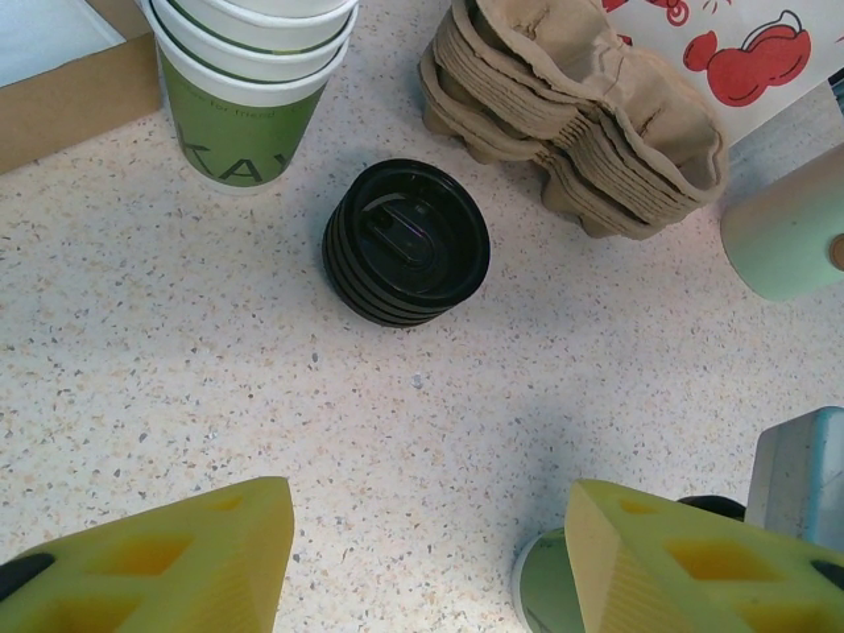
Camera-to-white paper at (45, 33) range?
0.278 m.
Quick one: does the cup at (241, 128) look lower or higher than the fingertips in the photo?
Higher.
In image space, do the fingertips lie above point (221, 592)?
Yes.
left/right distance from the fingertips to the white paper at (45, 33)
Left 0.212 m.
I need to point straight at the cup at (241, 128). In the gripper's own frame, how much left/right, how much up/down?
Left 0.090 m, up 0.042 m.
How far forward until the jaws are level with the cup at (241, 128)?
0.187 m.
